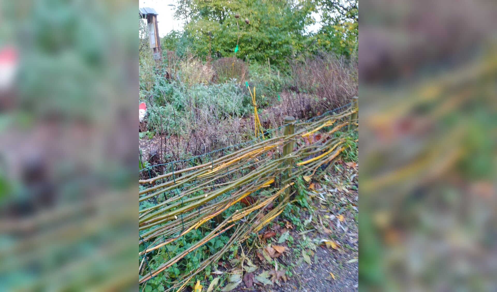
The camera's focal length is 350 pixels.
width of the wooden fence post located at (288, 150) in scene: 0.3 ft.
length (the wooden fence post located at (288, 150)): 2.6 ft.
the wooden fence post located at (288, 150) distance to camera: 10.8 ft.
